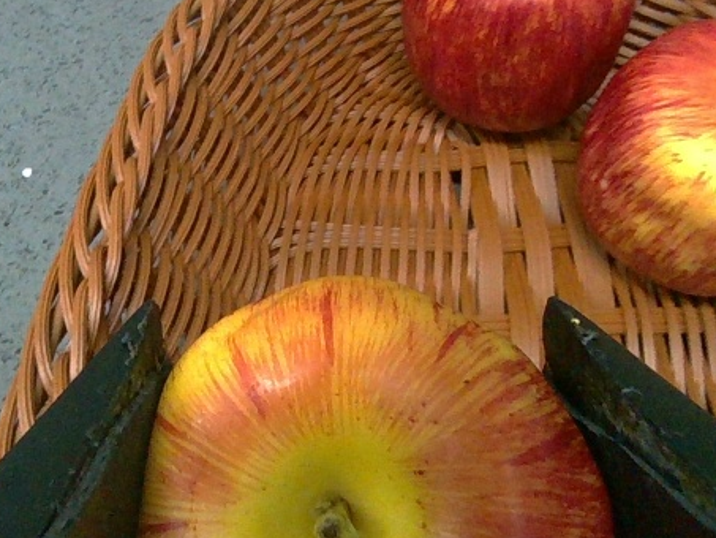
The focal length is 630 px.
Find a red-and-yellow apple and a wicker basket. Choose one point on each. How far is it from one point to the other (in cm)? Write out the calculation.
Red-and-yellow apple: at (685, 140), depth ≈ 14.9 cm
Wicker basket: at (277, 152), depth ≈ 21.3 cm
Difference across the image ≈ 9.8 cm
Depth difference = 21.3 - 14.9 = 6.4 cm
Distance = √(difference across the image² + depth difference²) = √(9.8² + 6.4²) = 11.7 cm
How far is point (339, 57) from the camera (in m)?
0.23
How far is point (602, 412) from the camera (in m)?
0.08
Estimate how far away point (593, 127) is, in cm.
17.6
